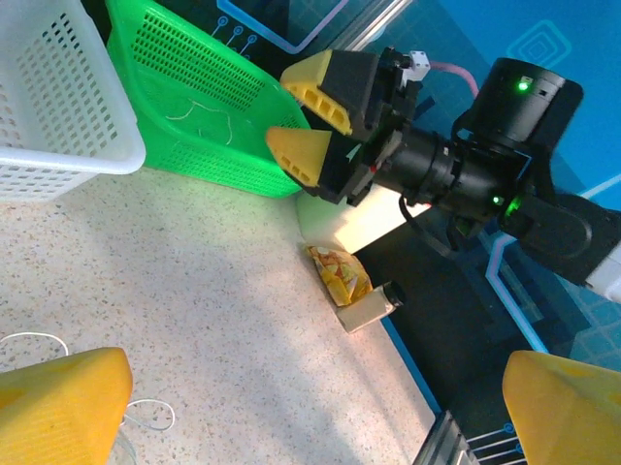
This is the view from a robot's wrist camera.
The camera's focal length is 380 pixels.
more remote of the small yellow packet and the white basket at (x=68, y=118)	the small yellow packet
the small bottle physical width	41mm
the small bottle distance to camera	575mm
